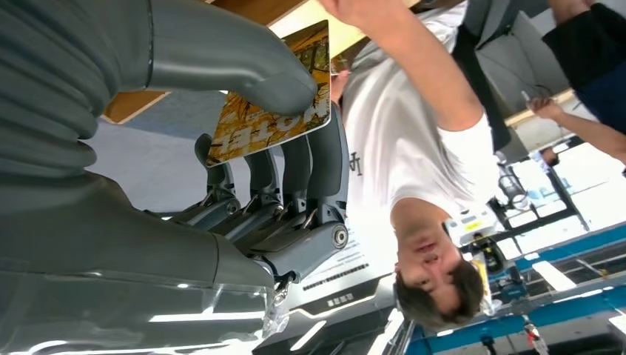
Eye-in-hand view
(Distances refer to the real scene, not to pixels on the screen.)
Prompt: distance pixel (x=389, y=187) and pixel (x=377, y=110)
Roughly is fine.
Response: 0.19 m

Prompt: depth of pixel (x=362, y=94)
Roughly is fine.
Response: 0.78 m

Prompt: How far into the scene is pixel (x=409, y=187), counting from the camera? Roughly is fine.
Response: 0.74 m

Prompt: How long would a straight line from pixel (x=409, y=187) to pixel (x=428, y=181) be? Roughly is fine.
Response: 0.04 m

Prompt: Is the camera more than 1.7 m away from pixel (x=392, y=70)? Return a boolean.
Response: False

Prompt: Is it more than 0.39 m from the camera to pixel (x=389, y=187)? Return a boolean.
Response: True

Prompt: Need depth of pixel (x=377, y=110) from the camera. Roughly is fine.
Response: 0.77 m

